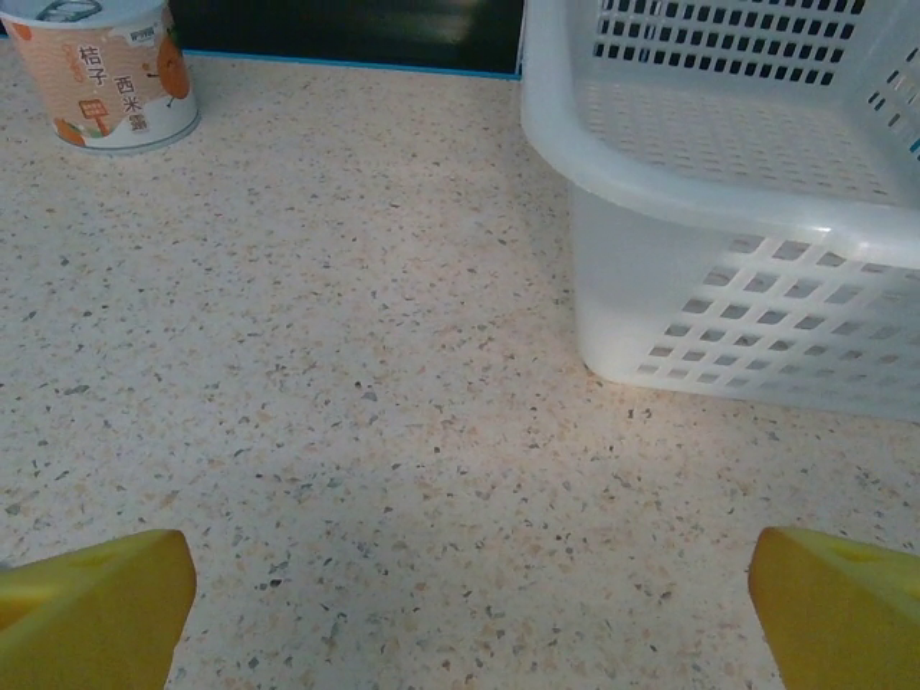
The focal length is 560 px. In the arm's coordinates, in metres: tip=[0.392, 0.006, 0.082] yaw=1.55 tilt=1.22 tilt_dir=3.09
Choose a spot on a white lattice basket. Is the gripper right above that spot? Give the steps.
White lattice basket: at (674, 309)
Where the gripper would land: (445, 674)
Error right in the picture ≈ 0.061 m
Error up in the picture ≈ 0.083 m
Picture right, in the arm's axes = (cos(yaw), sin(yaw)) = (cos(1.55), sin(1.55)) = (0.021, 1.000)
Picture up, in the arm's axes = (-sin(yaw), cos(yaw)) = (-1.000, 0.021)
Move = error right × picture right + error up × picture up = 0.061 × (0.021, 1.000) + 0.083 × (-1.000, 0.021) = (-0.082, 0.063) m
Target = tip + move = (0.392, 0.006) + (-0.082, 0.063) = (0.310, 0.069) m
Length of the move = √((-0.082)² + 0.063²) = 0.103 m
Lined up (within 0.02 m)? 0.103 ≥ 0.02, so no
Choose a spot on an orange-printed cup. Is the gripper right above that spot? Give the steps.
Orange-printed cup: at (108, 71)
Where the gripper would land: (445, 674)
Error right in the picture ≈ -0.170 m
Error up in the picture ≈ 0.240 m
Picture right, in the arm's axes = (cos(yaw), sin(yaw)) = (cos(1.55), sin(1.55)) = (0.021, 1.000)
Picture up, in the arm's axes = (-sin(yaw), cos(yaw)) = (-1.000, 0.021)
Move = error right × picture right + error up × picture up = -0.170 × (0.021, 1.000) + 0.240 × (-1.000, 0.021) = (-0.244, -0.165) m
Target = tip + move = (0.392, 0.006) + (-0.244, -0.165) = (0.148, -0.159) m
Length of the move = √((-0.244)² + (-0.165)²) = 0.295 m
Lined up (within 0.02 m)? 0.295 ≥ 0.02, so no
